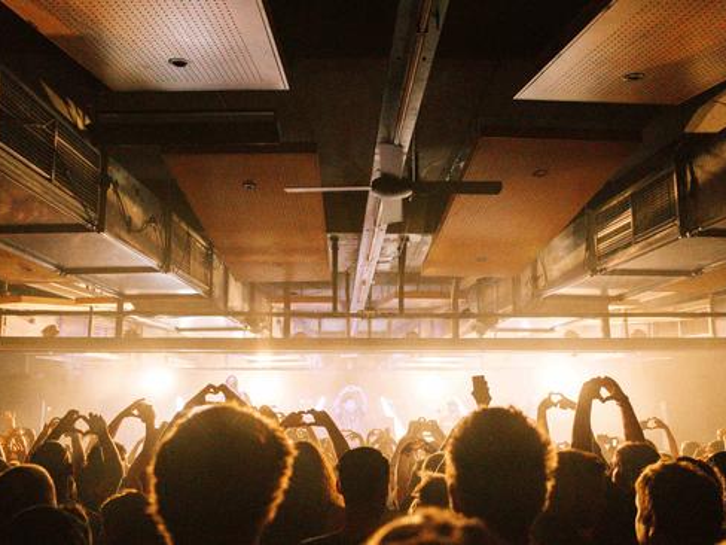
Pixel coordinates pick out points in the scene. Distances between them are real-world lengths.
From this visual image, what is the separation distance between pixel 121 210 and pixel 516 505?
4076 millimetres

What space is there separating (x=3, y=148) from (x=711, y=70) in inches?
141

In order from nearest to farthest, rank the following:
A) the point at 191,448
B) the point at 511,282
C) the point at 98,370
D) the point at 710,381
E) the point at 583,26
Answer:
the point at 191,448, the point at 583,26, the point at 511,282, the point at 710,381, the point at 98,370

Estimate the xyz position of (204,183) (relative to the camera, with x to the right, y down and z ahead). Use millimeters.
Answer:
(-1167, -652, 4661)

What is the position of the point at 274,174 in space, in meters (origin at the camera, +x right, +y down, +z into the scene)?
(-0.62, -0.69, 4.46)

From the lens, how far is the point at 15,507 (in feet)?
8.13

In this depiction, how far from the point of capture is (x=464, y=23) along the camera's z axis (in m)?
3.81

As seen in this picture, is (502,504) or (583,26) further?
(583,26)

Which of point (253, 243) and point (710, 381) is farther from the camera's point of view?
point (710, 381)

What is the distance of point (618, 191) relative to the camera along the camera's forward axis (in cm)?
607

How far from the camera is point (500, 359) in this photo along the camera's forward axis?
1561 centimetres

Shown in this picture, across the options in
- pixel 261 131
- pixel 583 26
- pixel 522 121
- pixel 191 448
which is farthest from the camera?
pixel 522 121

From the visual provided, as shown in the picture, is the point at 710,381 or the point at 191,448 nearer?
the point at 191,448

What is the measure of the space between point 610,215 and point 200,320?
21.2ft

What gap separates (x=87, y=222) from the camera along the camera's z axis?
425cm

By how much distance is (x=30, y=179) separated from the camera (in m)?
3.46

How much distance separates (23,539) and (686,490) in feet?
6.36

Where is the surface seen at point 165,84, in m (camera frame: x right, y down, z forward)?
(-1.03, -0.98, 3.30)

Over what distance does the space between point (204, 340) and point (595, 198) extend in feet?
13.1

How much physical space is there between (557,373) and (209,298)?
12067 millimetres

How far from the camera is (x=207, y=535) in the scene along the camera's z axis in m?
1.31

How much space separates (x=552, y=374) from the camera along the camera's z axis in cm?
1723

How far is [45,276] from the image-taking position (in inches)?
230
